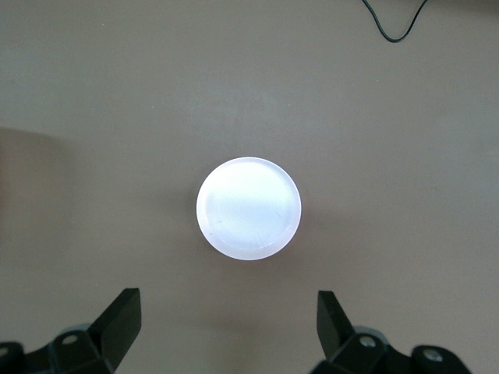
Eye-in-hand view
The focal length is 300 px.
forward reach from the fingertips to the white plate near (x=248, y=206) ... 38.3cm.
